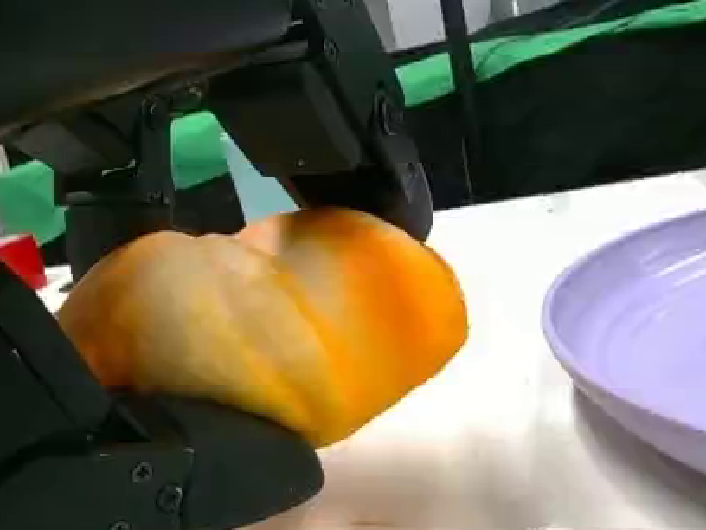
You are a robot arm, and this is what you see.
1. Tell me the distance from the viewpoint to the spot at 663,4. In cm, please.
92.4cm
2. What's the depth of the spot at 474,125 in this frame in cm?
78.7cm
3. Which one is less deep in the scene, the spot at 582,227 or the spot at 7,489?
the spot at 7,489
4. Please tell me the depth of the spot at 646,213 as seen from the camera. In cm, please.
39.7cm
